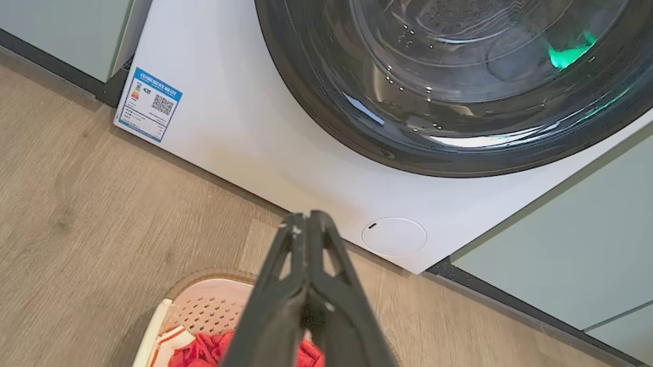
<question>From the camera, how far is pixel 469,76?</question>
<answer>0.524 meters</answer>
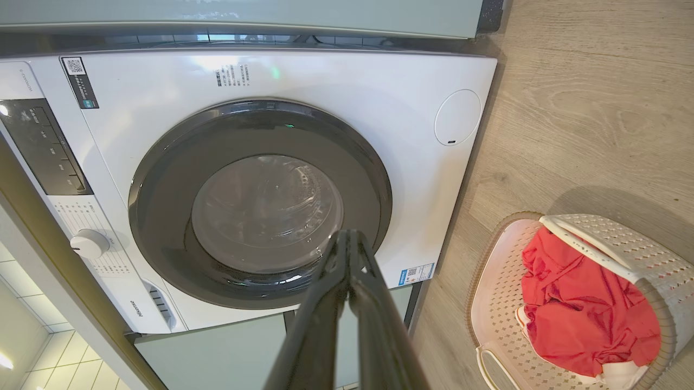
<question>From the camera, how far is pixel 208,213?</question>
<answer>0.535 meters</answer>
